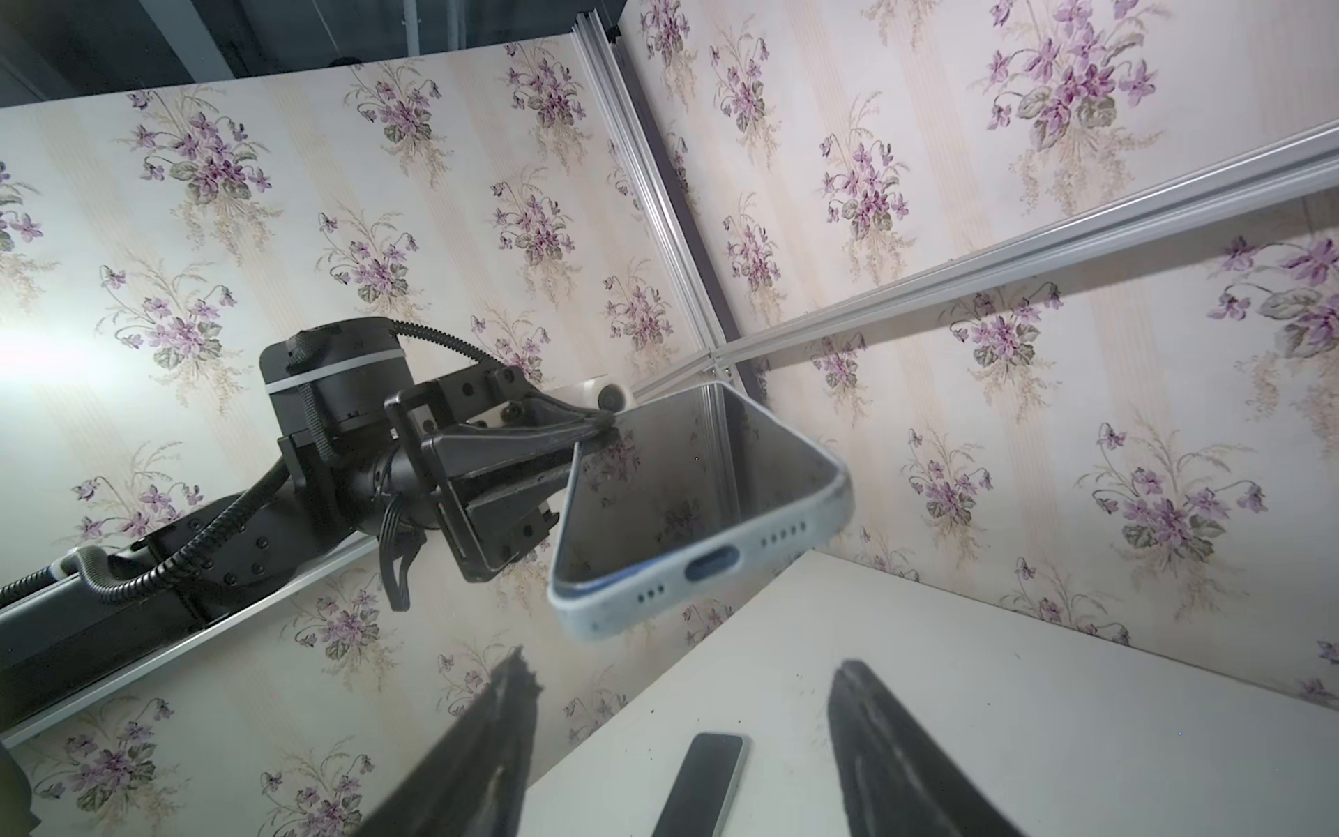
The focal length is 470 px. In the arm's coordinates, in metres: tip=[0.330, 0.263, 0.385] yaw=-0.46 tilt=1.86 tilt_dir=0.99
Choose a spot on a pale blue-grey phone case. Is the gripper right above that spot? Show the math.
Pale blue-grey phone case: pixel (695, 575)
Going straight down, the gripper lands at: (673, 683)
Gap right in the picture ≈ 0.012 m
Gap up in the picture ≈ 0.006 m
Picture right, in the arm's axes = (cos(yaw), sin(yaw)) = (cos(-0.46), sin(-0.46)) = (0.896, -0.444)
Picture up, in the arm's axes = (-sin(yaw), cos(yaw)) = (0.444, 0.896)
Move = gap right * picture right + gap up * picture up = 0.012 * (0.896, -0.444) + 0.006 * (0.444, 0.896) = (0.013, 0.000) m
Target = tip + move = (0.330, 0.263) + (0.013, 0.000) = (0.343, 0.263) m
Distance to move = sqrt(0.013^2 + 0.000^2) = 0.013 m
Lined up (within 0.02 m)? 0.013 < 0.02, so yes
